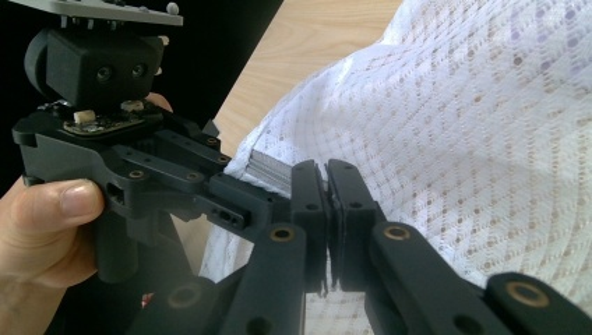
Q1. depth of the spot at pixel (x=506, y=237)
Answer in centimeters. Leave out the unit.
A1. 11.4

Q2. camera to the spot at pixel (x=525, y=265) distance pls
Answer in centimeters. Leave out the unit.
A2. 10.6

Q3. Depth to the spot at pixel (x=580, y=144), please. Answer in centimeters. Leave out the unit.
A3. 10.5

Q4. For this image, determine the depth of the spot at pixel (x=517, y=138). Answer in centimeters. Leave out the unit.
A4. 12.0

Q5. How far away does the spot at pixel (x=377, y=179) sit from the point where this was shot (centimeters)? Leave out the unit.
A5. 16.5

